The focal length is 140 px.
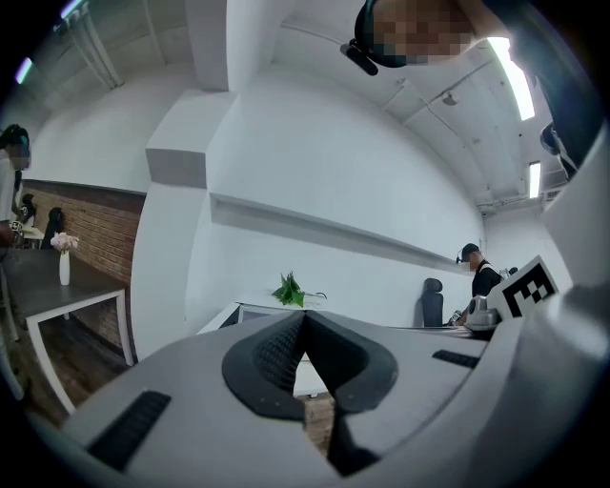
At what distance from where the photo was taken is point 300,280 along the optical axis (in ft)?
3.193

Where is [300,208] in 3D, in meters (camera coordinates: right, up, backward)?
(-0.025, 0.201, -0.834)

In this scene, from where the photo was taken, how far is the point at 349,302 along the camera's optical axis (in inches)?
42.25

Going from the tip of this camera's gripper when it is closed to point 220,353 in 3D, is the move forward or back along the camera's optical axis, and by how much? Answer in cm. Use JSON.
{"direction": "back", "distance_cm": 5.8}

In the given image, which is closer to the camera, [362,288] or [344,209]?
[344,209]

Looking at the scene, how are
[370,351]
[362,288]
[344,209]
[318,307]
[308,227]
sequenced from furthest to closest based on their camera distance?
[362,288]
[308,227]
[344,209]
[318,307]
[370,351]

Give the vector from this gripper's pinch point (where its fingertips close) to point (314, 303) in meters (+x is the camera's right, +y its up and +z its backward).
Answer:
(0.032, -0.219, -0.497)

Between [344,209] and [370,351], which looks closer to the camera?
[370,351]

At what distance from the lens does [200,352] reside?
5.0 cm

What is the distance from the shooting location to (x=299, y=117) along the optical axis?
34.88 inches

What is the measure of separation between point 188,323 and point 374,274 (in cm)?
139.2

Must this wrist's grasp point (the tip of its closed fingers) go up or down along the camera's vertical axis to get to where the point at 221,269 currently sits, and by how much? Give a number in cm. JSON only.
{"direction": "down", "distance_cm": 11.8}

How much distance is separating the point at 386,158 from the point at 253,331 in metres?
1.522

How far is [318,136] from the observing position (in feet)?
2.993

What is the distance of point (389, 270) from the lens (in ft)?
4.038

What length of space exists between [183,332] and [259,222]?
811mm

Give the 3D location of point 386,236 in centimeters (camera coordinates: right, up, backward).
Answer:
(63.4, 4.2, -103.0)

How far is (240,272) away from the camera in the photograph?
863 millimetres

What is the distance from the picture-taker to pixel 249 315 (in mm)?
470

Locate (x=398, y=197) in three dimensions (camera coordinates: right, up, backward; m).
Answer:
(0.817, 0.388, -1.092)

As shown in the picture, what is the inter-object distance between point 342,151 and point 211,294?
1361 millimetres

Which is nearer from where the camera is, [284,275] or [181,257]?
[181,257]

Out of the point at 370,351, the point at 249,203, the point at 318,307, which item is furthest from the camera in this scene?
the point at 249,203

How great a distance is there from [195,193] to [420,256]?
2.124m

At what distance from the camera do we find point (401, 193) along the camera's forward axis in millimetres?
1111

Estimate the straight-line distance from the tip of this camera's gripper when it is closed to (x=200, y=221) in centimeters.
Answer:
82.0

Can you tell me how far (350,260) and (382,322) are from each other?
2.399 ft
